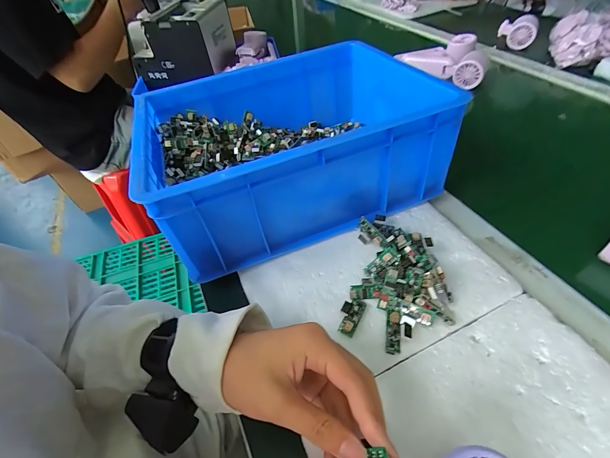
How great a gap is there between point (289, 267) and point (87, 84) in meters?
0.77

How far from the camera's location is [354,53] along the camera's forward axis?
0.46 m

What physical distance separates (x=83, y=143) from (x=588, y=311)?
3.666ft

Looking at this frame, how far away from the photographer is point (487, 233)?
362mm

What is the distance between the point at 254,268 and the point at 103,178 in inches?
33.27

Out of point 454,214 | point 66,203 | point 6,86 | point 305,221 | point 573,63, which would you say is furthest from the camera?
point 66,203

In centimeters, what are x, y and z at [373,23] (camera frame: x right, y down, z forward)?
(27.7, -83.4, 124.9)

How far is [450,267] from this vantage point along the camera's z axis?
32.4cm

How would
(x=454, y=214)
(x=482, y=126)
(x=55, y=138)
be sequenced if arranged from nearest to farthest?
(x=454, y=214) → (x=55, y=138) → (x=482, y=126)

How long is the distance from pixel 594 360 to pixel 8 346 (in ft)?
1.45

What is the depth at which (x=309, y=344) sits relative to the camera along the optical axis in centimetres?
22.0

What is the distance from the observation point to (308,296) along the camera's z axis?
1.044ft

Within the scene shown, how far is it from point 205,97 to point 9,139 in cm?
102.8

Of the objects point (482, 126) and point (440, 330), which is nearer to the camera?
point (440, 330)

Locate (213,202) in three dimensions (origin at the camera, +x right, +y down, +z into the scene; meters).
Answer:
(-0.083, -0.024, 0.280)

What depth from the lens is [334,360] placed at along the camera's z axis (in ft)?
0.70

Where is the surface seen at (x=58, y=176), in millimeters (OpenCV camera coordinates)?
(-1036, -221, 1293)

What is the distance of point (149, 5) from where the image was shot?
0.64m

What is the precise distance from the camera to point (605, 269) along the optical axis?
335mm

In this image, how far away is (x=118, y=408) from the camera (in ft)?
1.07

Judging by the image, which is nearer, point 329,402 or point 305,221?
point 329,402

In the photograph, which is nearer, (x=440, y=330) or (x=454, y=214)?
(x=440, y=330)

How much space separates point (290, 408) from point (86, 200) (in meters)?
1.58
